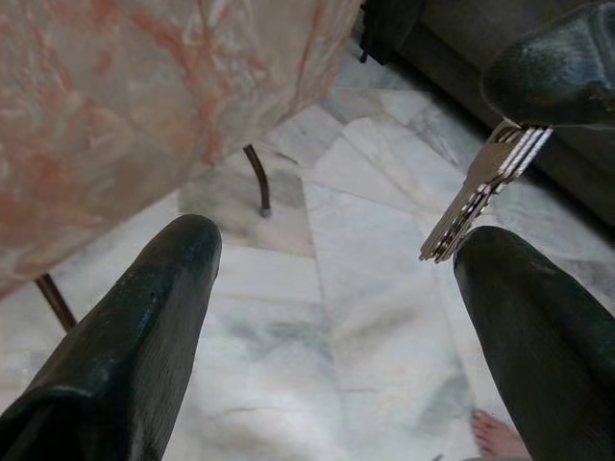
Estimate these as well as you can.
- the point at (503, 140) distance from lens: 11.3 centimetres
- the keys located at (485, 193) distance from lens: 11.0 centimetres
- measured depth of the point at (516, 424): 7.7 centimetres
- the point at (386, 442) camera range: 78.9 centimetres
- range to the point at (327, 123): 117.1 centimetres
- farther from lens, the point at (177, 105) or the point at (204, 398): The point at (204, 398)
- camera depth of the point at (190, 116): 54.3 centimetres
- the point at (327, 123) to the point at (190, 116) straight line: 68.5 centimetres
